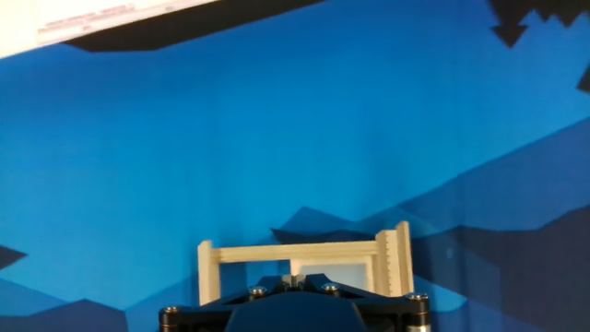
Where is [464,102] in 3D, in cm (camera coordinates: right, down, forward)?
(12.2, -5.1, 30.9)

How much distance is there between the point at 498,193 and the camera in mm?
308

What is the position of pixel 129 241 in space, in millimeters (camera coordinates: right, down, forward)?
(-124, 51, 308)

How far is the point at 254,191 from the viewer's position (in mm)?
308

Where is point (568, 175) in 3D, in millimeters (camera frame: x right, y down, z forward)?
(199, 3, 308)

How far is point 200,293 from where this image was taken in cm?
29.6

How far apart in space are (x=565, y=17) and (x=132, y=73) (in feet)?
1.07

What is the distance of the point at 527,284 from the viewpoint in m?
0.31

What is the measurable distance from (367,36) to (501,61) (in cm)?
10.0

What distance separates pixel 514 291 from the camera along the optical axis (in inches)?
12.07

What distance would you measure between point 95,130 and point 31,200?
0.07 meters

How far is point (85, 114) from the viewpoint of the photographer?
31.0cm

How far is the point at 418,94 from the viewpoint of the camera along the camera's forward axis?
1.014 ft

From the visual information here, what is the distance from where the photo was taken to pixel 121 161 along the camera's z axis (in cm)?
30.9

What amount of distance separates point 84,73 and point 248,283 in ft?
0.65

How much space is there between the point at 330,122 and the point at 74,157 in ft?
0.63

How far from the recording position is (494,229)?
1.008ft

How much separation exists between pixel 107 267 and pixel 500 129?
306 millimetres
